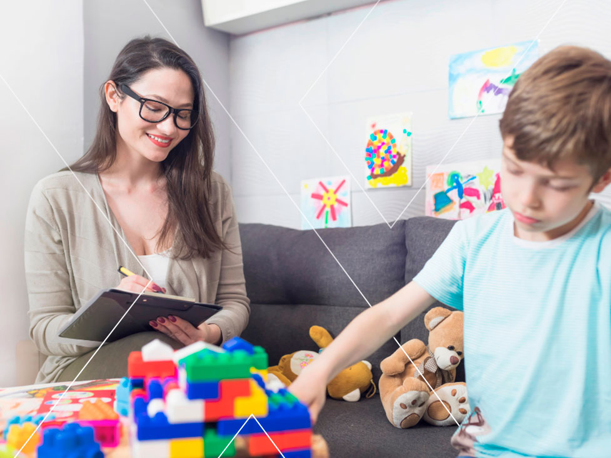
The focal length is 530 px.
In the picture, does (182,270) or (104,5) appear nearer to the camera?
(182,270)

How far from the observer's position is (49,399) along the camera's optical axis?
2.24 ft

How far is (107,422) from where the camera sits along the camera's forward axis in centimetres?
47

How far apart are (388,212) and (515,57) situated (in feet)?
1.72

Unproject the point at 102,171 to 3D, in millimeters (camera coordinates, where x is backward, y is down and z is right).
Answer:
(-1090, -117, -414)

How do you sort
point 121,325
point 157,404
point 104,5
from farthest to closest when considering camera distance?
point 104,5 > point 121,325 > point 157,404

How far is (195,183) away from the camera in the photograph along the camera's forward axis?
115 centimetres

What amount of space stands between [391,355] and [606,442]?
0.50 meters

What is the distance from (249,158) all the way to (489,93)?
0.81 metres

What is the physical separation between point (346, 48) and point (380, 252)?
2.36 feet

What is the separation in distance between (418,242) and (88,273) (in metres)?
0.68

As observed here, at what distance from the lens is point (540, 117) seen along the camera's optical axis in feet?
1.68

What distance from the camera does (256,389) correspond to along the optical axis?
0.40 m

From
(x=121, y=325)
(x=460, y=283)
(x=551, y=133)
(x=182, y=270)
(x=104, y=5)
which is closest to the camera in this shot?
(x=551, y=133)

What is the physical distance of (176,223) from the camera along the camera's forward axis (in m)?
1.12

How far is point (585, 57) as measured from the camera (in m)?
0.52

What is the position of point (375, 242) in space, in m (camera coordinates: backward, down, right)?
(-1.23, 0.03, 0.16)

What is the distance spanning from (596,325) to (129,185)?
0.90m

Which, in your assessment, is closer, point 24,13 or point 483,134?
point 24,13

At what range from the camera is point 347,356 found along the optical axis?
58 cm

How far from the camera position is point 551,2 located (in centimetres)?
128

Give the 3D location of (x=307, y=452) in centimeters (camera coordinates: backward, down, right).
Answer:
(-40, 17, 0)

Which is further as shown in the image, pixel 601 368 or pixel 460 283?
pixel 460 283
